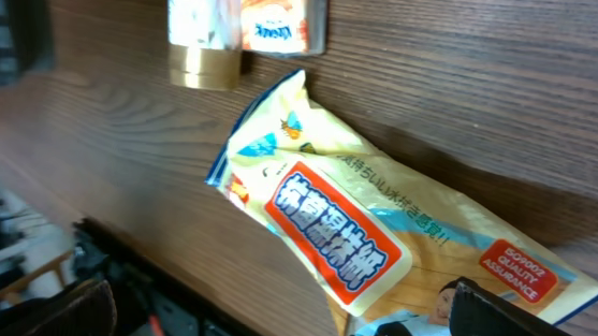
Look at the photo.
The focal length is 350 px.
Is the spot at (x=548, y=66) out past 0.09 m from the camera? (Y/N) Y
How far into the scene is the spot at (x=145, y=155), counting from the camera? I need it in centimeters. The spot at (x=145, y=155) sits about 35.6 cm away.
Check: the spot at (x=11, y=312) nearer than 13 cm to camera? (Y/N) N
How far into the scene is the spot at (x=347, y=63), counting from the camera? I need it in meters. Its depth is about 0.219 m.
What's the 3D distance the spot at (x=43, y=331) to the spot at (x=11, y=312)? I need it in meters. Roughly 0.315 m.
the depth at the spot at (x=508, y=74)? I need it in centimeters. 17.9 cm from the camera.
